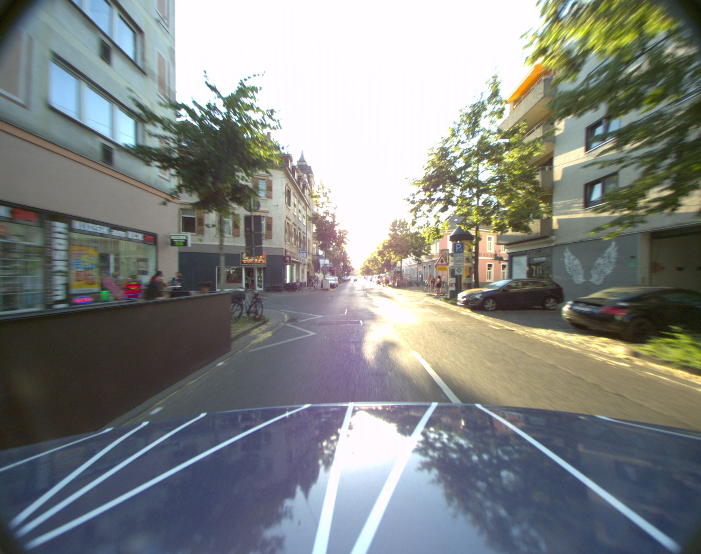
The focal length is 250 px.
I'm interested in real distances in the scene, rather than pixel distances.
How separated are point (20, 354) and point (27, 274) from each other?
5.69m

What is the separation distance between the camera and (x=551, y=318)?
9887mm

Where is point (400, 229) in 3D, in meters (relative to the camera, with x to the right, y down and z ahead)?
(7.42, -7.67, 37.91)

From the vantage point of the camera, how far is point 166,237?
9128mm

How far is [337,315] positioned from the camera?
432 inches

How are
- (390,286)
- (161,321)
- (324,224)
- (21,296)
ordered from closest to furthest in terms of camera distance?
(161,321)
(21,296)
(324,224)
(390,286)

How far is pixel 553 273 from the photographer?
15.2m

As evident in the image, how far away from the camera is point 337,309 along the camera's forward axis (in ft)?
41.2

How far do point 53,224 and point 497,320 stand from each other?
44.2 ft

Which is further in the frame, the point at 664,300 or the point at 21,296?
the point at 664,300

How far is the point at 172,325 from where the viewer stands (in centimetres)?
360

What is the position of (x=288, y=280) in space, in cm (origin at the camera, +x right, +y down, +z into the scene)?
(-692, 7, 2705)

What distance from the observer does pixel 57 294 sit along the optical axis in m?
5.81

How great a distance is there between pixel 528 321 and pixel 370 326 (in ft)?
20.0

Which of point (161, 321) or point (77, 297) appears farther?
point (77, 297)

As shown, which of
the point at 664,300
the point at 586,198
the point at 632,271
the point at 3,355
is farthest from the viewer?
the point at 586,198

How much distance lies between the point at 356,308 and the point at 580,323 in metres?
8.74

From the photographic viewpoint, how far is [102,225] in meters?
6.80

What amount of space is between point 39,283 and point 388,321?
30.3ft

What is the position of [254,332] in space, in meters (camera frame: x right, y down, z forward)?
(-2.79, 1.50, 7.04)

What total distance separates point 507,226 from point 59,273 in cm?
1611

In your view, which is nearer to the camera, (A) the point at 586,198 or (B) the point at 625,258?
(B) the point at 625,258

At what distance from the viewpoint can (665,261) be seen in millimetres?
10749
